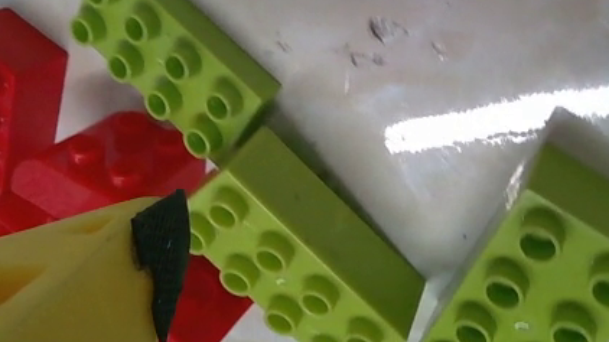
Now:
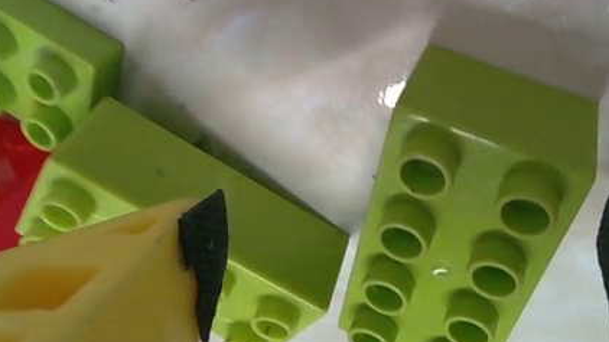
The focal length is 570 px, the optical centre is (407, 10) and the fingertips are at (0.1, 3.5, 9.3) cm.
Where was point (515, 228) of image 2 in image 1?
[601, 301]
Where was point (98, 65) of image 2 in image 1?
[264, 99]
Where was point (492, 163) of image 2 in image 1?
[591, 248]
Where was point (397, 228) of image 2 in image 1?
[502, 283]
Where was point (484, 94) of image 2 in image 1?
[588, 193]
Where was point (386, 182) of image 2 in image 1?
[500, 244]
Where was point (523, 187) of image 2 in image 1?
out of view
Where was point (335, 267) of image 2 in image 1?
[414, 303]
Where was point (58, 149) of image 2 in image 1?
[220, 159]
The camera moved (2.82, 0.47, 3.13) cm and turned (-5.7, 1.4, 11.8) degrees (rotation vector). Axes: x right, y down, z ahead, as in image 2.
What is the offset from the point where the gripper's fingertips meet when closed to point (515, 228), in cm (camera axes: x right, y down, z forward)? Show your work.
In image 1: (601, 301)
Lens distortion: small
Corrected for the turn = (601, 301) rotated by (5.7, -1.4, -11.8) degrees = (625, 190)
Disparity in x = 625 - 515 = 110 px
Pixels from centre = 625 - 407 = 218 px
Depth = (focal length * move right - pixels from centre * move ahead) / disparity = (570 * 2.82 - 218 * 3.13) / 110 = (1607.4 - 682.34) / 110 = 925.06 / 110 = 8.4 cm
Right of the camera = (x - centre x) * depth / focal length = (515 - 407) * 8.4 / 570 = 1.6 cm
Down from the camera = (y - centre y) * depth / focal length = (228 - 10) * 8.4 / 570 = 3.2 cm
Offset = (right, down, depth) - fingertips = (1.6, 3.2, 8.4) - (0.1, 3.5, 9.3) = (1.5, -0.3, -0.9) cm
Between the fingers? yes
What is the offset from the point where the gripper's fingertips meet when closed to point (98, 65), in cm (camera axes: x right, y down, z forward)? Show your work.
In image 1: (264, 99)
Lens distortion: small
Corrected for the turn = (264, 99) rotated by (5.7, -1.4, -11.8) degrees = (266, 71)
Disparity in x = 266 - 98 = 168 px
Pixels from centre = 266 - 407 = -141 px
Depth = (focal length * move right - pixels from centre * move ahead) / disparity = (570 * 2.82 - (-141) * 3.13) / 168 = (1607.4 - (-441.33)) / 168 = 2048.73 / 168 = 12.2 cm
Right of the camera = (x - centre x) * depth / focal length = (98 - 407) * 12.2 / 570 = -6.6 cm
Down from the camera = (y - centre y) * depth / focal length = (65 - 10) * 12.2 / 570 = 1.2 cm
Offset = (right, down, depth) - fingertips = (-6.6, 1.2, 12.2) - (0.1, 3.5, 9.3) = (-6.7, -2.3, 2.9) cm
Between the fingers? no
